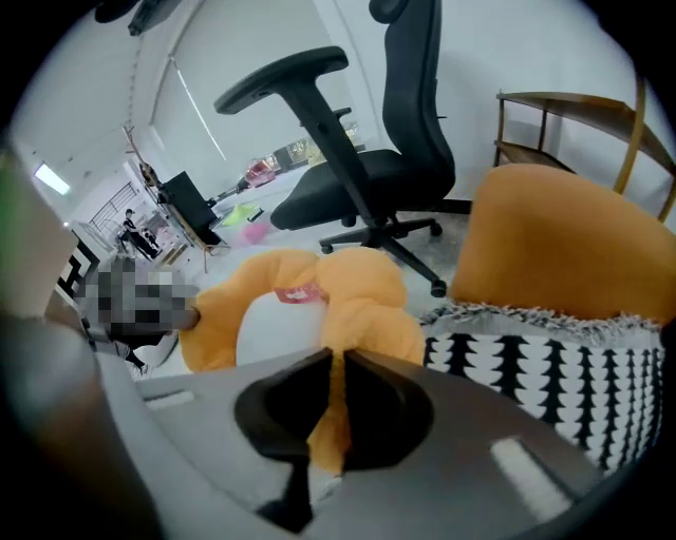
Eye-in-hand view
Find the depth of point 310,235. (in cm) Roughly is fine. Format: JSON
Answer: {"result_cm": 115}
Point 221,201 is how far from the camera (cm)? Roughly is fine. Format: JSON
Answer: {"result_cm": 183}
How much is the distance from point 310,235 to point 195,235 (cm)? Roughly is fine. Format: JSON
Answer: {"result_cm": 138}
